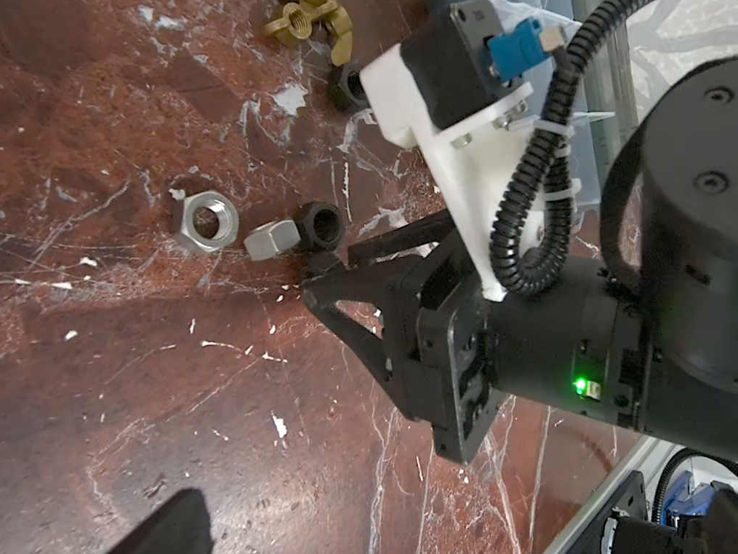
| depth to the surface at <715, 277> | 0.089 meters |
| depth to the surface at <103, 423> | 0.214 meters |
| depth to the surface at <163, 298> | 0.229 meters |
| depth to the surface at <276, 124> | 0.264 meters |
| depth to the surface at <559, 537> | 0.426 meters |
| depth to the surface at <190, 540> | 0.098 meters |
